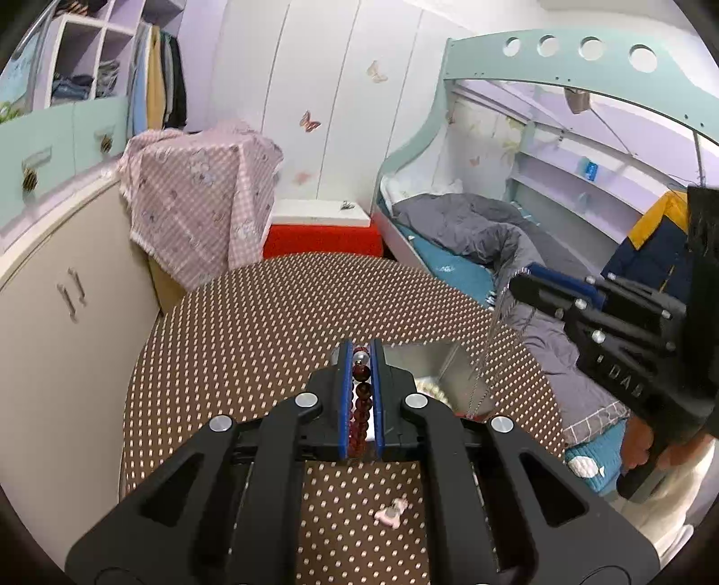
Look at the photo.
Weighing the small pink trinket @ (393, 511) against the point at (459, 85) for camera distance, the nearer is the small pink trinket @ (393, 511).
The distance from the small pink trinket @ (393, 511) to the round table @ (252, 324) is 27 cm.
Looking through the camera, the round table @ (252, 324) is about 34 cm away.
